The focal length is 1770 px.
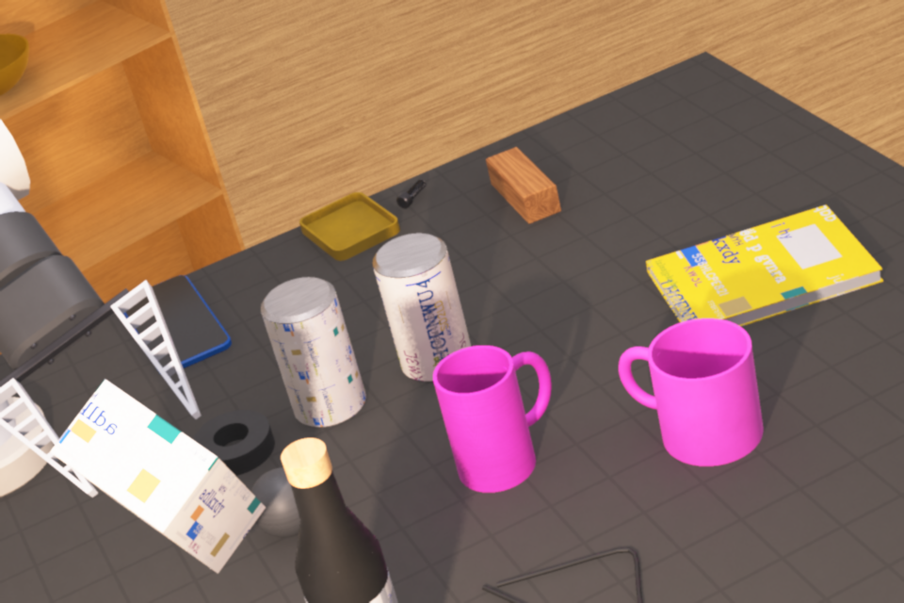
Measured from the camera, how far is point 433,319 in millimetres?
1542

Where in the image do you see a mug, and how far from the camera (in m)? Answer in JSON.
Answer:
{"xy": [702, 405], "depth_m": 1.379}

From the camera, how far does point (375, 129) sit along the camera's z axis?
3.87 metres

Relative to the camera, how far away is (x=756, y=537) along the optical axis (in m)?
1.33

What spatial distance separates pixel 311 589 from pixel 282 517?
23.1 centimetres

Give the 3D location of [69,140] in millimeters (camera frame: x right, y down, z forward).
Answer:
(-587, -246, 2712)

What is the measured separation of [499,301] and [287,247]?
10.82 inches

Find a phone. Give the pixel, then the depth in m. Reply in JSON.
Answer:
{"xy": [184, 322], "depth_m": 1.736}

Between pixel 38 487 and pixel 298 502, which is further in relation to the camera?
pixel 38 487

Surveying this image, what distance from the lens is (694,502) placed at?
138.1cm

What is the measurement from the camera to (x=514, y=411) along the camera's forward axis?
1413mm

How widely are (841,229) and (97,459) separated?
762 mm

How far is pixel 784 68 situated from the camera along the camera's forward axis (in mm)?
3716

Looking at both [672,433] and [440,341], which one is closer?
[672,433]

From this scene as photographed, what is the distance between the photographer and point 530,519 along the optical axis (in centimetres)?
140.5

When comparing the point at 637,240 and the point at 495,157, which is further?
the point at 495,157

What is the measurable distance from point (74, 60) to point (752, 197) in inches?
45.42

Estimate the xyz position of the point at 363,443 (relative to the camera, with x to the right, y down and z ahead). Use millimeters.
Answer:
(-77, 123, 1531)

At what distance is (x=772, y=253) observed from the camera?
1613 millimetres
